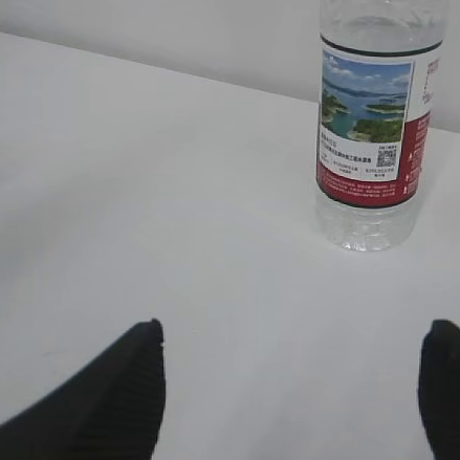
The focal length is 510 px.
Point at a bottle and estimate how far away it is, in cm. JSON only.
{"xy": [380, 42], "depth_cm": 24.3}
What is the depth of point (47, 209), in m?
0.354
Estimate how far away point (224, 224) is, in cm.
34.2
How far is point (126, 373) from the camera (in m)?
0.094
